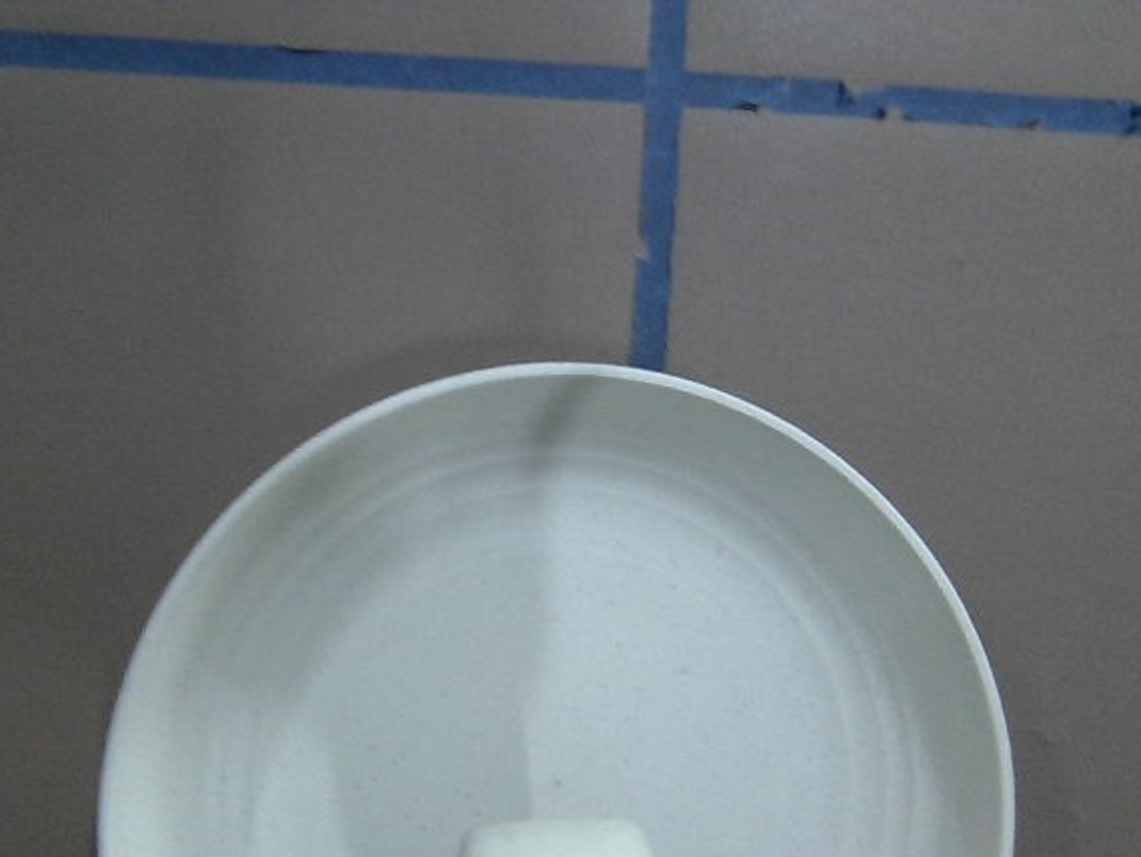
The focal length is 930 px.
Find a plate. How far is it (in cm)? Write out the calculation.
Pixel: (537, 589)
Opposite edges: (133, 662), (985, 662)
Size in the image = 985 - 133 = 852 px
Real size: about 20.2 cm
Depth = focal length * real size / size in the image = 930 * 20.2 / 852 = 22.0 cm
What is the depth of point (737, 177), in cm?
24.2
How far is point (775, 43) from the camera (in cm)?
24.3
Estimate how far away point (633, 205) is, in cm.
24.0
